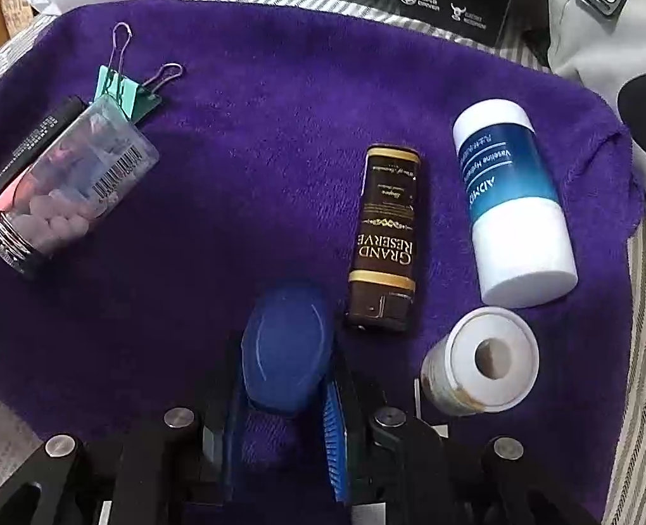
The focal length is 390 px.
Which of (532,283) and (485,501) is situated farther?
(532,283)

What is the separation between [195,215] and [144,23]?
13.9 centimetres

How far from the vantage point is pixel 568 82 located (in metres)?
0.141

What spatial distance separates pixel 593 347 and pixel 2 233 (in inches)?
8.73

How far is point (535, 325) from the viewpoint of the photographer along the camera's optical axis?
0.429 ft

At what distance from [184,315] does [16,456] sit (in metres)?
0.100

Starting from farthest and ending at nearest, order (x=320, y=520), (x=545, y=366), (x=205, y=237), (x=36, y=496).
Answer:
(x=205, y=237)
(x=545, y=366)
(x=320, y=520)
(x=36, y=496)

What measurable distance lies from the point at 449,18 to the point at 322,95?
0.120m

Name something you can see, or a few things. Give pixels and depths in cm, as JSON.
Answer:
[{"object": "small white-capped jar", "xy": [481, 371], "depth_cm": 9.9}, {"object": "blue-white Vaseline tube", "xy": [510, 206], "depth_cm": 11.3}, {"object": "blue oval case", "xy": [286, 352], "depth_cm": 9.7}, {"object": "towel", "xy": [250, 143], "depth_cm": 16.6}, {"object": "brown Grand Reserve box", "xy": [384, 230], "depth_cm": 13.6}]

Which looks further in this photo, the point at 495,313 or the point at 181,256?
the point at 181,256

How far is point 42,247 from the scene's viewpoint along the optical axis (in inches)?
4.99

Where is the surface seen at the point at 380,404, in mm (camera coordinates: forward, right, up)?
(88, 14, -34)

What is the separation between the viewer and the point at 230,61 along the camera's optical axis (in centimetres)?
18.5

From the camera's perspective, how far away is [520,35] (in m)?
0.224

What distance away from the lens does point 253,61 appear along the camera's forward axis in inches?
7.20

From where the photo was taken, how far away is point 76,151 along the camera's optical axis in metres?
0.127

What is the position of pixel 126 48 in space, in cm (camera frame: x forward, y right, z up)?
(19.0, -11.9, 13.2)

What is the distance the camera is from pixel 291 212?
0.495 feet
